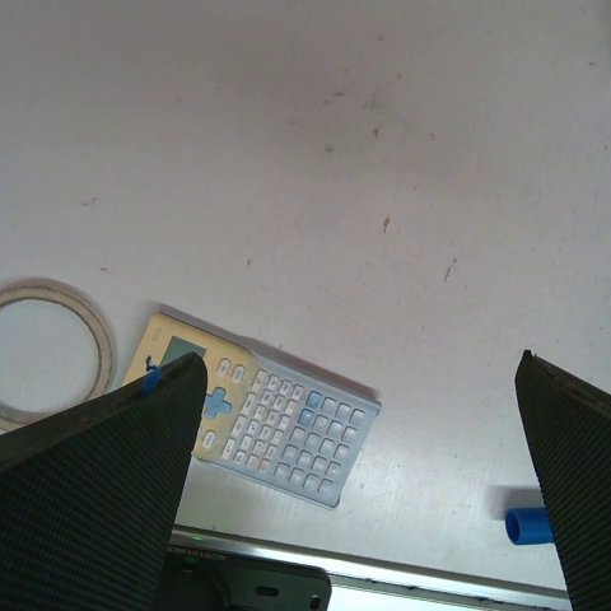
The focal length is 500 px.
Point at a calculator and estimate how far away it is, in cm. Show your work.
Pixel: (281, 427)
Opposite edges: (222, 466), (268, 356)
Apparent span = √((268 - 222)² + (466 - 356)²) = 119 px
Physical span ≈ 7.9 cm
Depth = focal length · physical span / apparent span = 500 · 7.9 / 119 = 33.2 cm
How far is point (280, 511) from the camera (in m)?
0.348
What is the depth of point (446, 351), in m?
0.361
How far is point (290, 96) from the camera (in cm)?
33.3
